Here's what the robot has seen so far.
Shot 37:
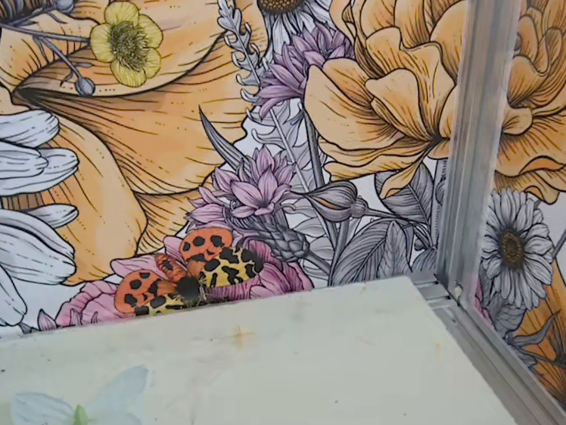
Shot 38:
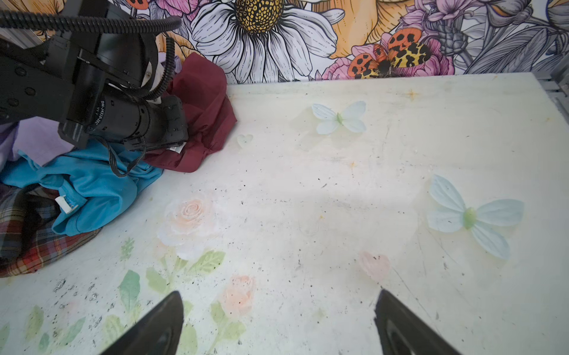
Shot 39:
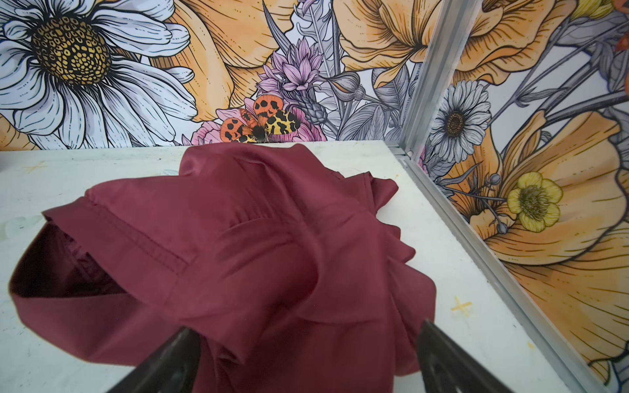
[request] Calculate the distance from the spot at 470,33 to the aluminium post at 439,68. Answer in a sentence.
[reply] The aluminium post at 439,68 lies at a distance from the spot at 470,33 of about 5.3 cm.
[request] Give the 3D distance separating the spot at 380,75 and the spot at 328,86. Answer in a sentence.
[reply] The spot at 380,75 and the spot at 328,86 sit about 9.5 cm from each other.
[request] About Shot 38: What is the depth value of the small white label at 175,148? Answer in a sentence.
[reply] Along the camera's viewing axis, the small white label at 175,148 is 34.5 cm out.
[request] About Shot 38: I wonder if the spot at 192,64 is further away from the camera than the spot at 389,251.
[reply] Yes
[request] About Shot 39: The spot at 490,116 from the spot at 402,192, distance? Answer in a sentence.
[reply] A string stretched from the spot at 490,116 to the spot at 402,192 would measure 15.3 cm.
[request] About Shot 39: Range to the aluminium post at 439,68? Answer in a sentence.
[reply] The camera is separated from the aluminium post at 439,68 by 37.3 cm.
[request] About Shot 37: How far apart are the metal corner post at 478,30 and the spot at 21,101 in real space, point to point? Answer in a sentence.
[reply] Measured point to point, the metal corner post at 478,30 and the spot at 21,101 are 42.7 cm apart.
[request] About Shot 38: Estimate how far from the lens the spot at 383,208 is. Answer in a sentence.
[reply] The distance between the lens and the spot at 383,208 is 28.1 cm.
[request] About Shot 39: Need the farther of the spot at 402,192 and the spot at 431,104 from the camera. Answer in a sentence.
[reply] Checking the spot at 402,192 against the spot at 431,104, the farther from the camera turns out to be the spot at 431,104.
